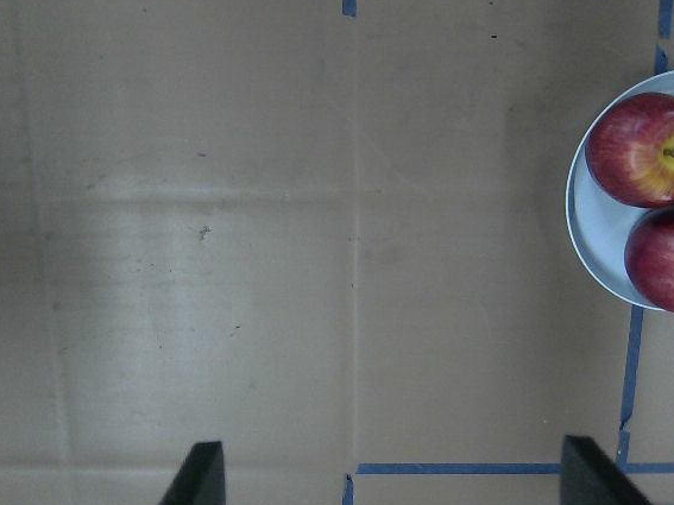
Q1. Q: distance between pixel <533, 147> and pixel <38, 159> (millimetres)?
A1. The distance is about 381 millimeters.

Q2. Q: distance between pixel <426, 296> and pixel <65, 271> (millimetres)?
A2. The distance is about 290 millimeters.

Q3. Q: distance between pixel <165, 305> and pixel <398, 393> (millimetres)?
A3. The distance is about 205 millimeters.

